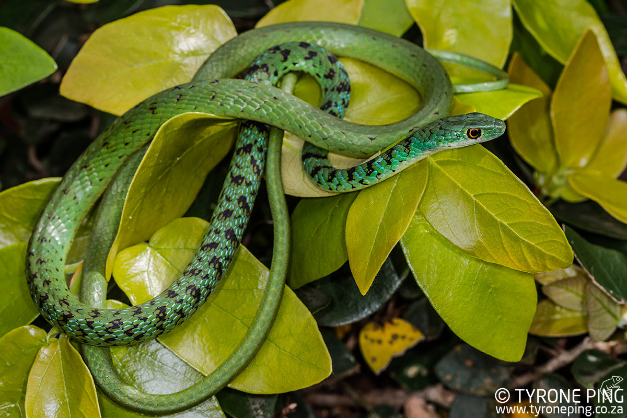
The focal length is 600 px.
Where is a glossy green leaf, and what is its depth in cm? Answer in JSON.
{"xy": [226, 314], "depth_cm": 22.4}
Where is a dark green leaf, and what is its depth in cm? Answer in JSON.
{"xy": [352, 296], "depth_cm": 25.9}
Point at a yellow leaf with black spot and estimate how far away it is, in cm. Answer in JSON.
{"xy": [386, 341], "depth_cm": 29.5}
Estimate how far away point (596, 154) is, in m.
0.290
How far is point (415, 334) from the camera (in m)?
0.294
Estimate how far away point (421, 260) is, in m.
0.217
